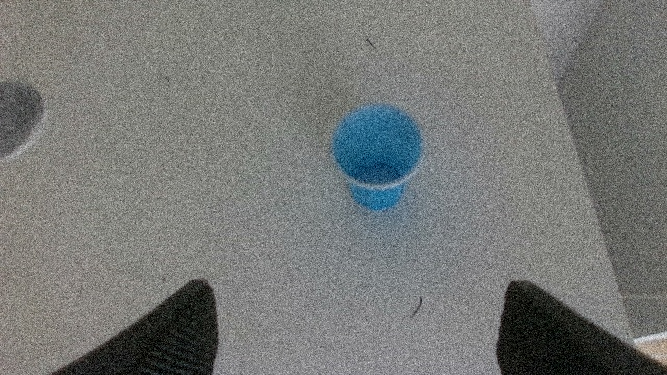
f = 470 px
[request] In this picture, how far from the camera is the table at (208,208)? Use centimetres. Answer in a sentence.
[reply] In camera coordinates, the table at (208,208) has a depth of 44.0 cm.
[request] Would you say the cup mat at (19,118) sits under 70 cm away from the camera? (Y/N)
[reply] Y
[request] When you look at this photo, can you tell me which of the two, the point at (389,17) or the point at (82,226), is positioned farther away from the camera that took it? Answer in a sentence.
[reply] Measured from the camera, the farther of the point at (389,17) and the point at (82,226) is the point at (389,17).
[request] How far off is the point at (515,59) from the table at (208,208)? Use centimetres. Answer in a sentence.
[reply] Taking depth into account, the table at (208,208) and the point at (515,59) are 33.6 cm apart.
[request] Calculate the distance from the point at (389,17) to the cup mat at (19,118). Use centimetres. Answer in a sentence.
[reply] Going straight from the point at (389,17) to the cup mat at (19,118) covers 38.6 cm.
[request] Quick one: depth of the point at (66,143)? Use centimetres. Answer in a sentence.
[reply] Seen from the camera, the point at (66,143) lies at a depth of 47.7 cm.
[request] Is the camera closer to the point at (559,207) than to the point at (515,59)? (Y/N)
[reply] Y
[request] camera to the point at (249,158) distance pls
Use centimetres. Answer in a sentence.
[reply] From the viewpoint of this photo, the point at (249,158) is 45.8 cm away.
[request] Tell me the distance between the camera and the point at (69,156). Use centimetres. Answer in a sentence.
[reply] Relative to the camera, the point at (69,156) sits at a depth of 47.2 cm.
